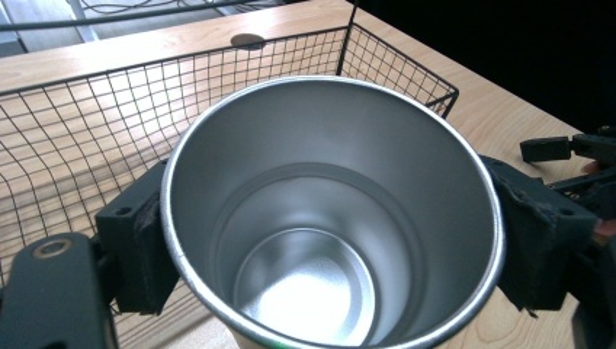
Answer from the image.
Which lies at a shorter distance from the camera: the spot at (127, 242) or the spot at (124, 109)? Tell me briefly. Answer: Going with the spot at (127, 242).
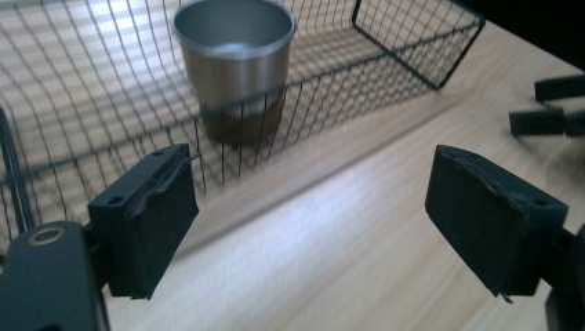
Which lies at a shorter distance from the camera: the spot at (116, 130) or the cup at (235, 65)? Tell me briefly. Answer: Going with the cup at (235, 65).
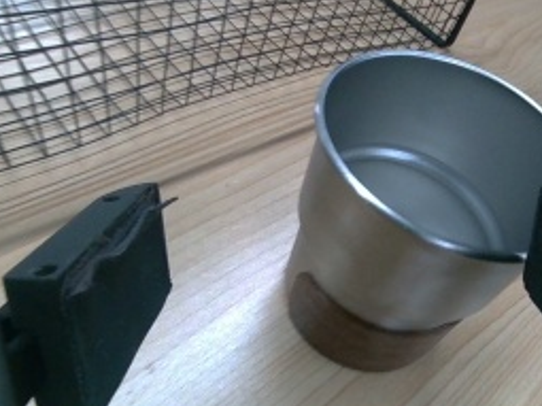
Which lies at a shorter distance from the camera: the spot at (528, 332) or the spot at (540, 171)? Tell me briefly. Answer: Going with the spot at (540, 171).
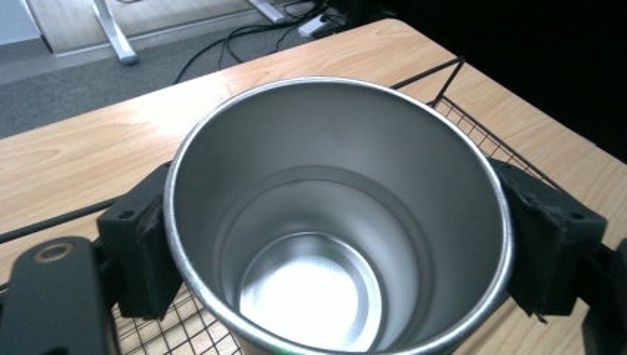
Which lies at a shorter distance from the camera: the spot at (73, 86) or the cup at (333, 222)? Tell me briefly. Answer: Going with the cup at (333, 222).
